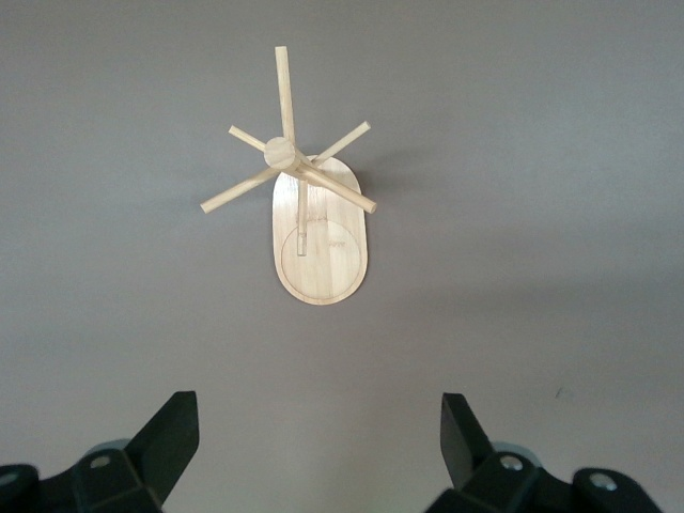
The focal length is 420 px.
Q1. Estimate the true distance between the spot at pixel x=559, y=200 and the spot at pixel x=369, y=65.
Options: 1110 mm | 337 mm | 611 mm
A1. 337 mm

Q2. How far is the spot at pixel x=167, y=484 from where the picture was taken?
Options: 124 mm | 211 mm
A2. 124 mm

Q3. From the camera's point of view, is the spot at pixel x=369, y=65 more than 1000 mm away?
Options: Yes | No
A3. No

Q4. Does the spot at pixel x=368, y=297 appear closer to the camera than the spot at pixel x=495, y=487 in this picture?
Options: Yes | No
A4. No

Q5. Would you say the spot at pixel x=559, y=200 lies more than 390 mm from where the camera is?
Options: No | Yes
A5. Yes

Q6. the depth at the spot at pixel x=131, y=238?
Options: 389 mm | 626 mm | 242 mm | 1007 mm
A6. 626 mm

